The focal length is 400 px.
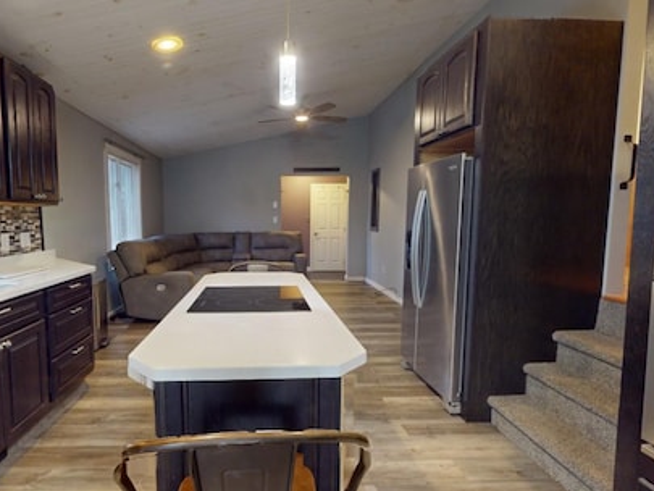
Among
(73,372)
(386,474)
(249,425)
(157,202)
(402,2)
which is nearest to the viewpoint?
(249,425)

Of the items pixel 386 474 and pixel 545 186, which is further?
pixel 545 186

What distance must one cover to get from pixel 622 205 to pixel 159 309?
4.14 m

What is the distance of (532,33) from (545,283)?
1436mm

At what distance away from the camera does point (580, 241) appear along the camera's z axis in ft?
8.59

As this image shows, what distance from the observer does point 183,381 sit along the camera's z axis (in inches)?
43.9

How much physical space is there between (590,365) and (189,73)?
11.6ft

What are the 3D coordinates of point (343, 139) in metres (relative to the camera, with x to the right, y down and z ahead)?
(0.22, -1.90, 7.37)

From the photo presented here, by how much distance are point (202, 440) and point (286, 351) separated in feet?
1.60

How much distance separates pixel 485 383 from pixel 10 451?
2.75 metres

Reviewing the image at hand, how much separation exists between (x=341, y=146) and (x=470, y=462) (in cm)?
596

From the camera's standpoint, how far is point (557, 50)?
2.50 metres

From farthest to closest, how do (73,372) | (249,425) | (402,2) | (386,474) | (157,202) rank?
(157,202) → (402,2) → (73,372) → (386,474) → (249,425)

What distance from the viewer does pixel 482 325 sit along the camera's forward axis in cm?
259

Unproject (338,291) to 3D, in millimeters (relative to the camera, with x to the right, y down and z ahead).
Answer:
(125, 743, 6554)

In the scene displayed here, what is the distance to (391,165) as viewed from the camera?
621 centimetres

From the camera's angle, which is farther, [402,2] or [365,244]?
[365,244]

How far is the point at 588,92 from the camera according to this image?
2552 mm

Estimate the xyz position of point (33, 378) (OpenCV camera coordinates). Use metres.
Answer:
(-1.65, 0.74, 2.03)

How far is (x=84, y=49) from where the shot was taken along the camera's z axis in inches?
100

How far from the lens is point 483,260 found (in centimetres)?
256

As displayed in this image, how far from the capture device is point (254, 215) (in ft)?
24.2

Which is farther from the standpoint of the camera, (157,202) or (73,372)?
(157,202)
